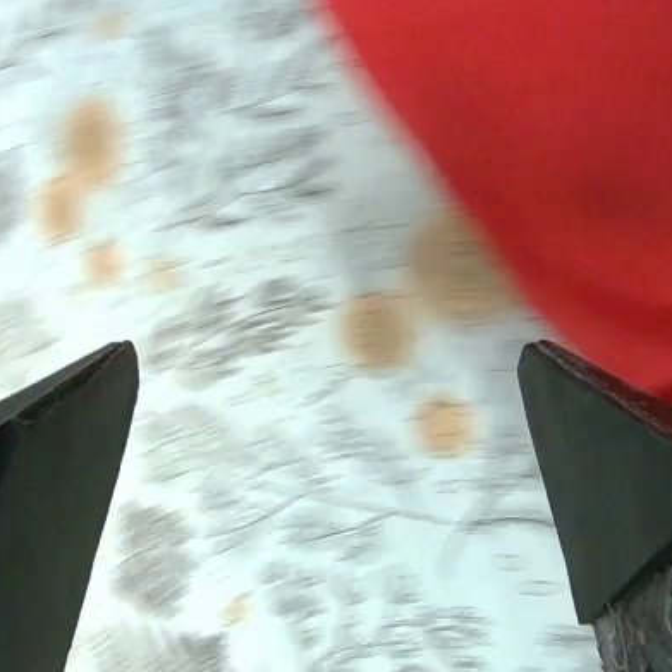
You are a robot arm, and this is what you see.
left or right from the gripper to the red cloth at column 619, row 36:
Right
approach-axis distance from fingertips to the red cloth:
60 mm
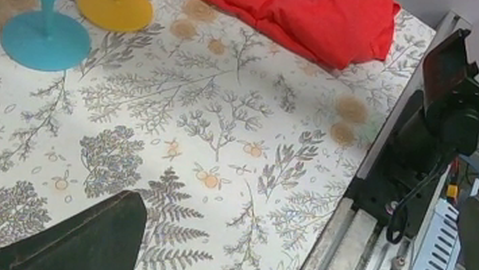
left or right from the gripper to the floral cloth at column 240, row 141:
Left
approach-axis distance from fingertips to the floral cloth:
242 mm
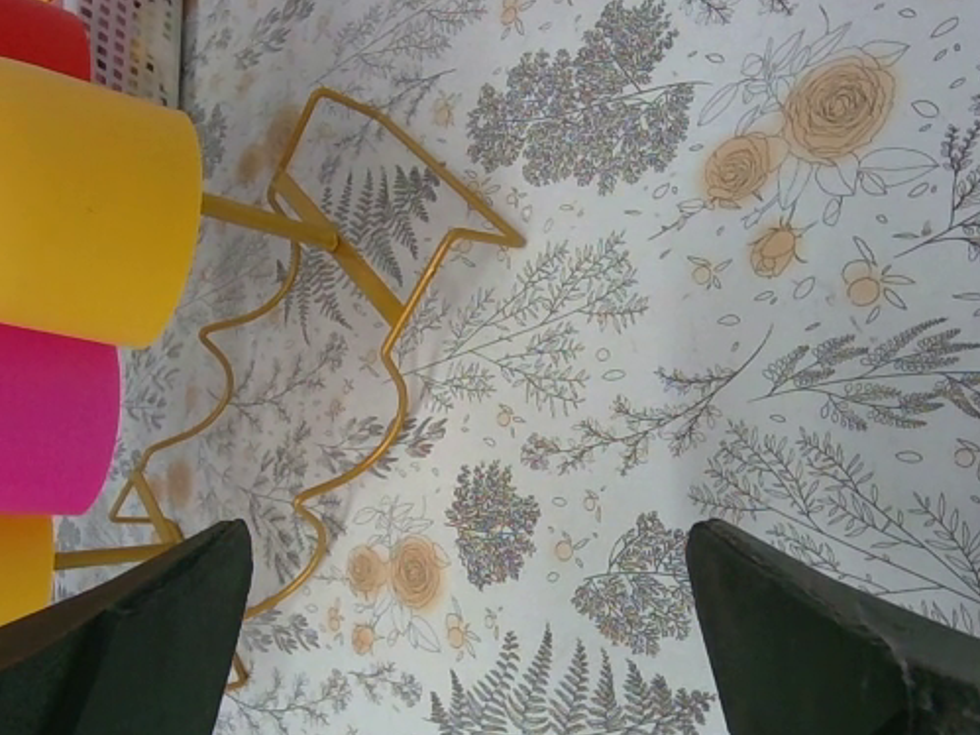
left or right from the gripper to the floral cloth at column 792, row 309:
Right
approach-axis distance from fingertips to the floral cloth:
145 mm
